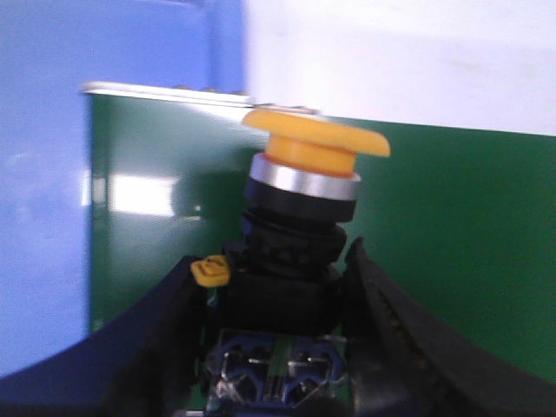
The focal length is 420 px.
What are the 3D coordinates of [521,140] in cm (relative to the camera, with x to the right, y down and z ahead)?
(12.8, -2.6, 22.7)

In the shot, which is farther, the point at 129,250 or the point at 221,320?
the point at 129,250

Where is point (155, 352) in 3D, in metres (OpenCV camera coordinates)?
(-0.022, 0.029, 0.077)

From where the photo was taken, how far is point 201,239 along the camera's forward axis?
0.676 feet

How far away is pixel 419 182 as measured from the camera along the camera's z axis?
8.71 inches

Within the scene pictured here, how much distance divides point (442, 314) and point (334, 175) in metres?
0.149

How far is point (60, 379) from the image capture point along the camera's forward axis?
0.208 feet

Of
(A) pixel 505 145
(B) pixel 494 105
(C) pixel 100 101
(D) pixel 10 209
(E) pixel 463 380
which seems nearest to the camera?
(E) pixel 463 380

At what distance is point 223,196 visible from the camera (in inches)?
8.17

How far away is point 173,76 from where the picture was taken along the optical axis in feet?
0.884

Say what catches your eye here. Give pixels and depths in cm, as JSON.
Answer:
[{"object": "button", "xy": [304, 186], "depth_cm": 10.8}, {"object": "green belt", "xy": [434, 235], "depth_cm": 22.3}]

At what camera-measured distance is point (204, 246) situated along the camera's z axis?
20.6 cm

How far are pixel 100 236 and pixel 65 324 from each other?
0.094 meters

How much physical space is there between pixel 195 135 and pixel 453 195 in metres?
0.136

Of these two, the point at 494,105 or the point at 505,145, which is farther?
the point at 494,105

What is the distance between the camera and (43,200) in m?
0.259

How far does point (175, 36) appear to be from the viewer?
0.888 feet

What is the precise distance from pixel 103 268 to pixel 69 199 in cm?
8.0
